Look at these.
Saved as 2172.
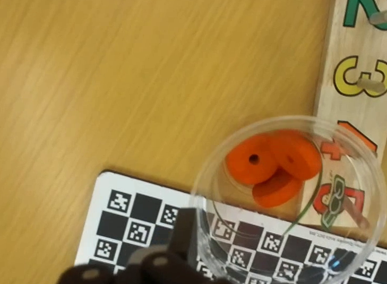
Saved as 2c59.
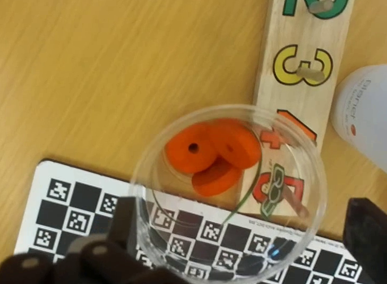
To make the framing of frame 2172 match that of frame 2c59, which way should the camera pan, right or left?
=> right
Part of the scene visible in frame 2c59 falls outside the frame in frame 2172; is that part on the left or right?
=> right
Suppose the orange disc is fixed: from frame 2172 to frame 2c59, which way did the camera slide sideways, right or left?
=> right
